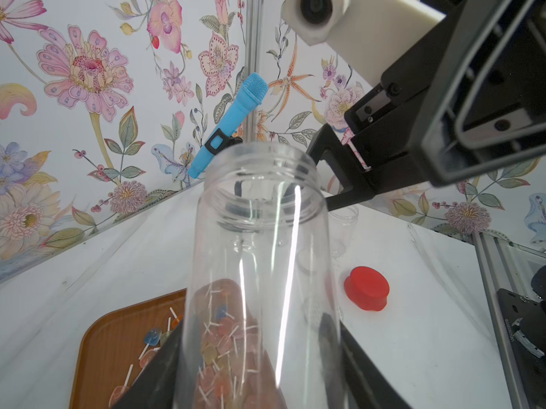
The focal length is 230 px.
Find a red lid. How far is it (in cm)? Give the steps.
Pixel: (364, 286)
Opposite edges: (355, 303), (380, 274)
Size in the image = √((380 - 355)² + (303 - 274)²) = 38 px
Actual size ≈ 7.0 cm
Depth = focal length · actual size / size in the image = 230 · 7.0 / 38 = 42.4 cm
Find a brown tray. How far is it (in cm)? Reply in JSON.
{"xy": [112, 344], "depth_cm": 31.2}
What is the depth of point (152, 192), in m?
0.616
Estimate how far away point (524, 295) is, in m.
0.442
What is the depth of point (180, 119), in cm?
62.7
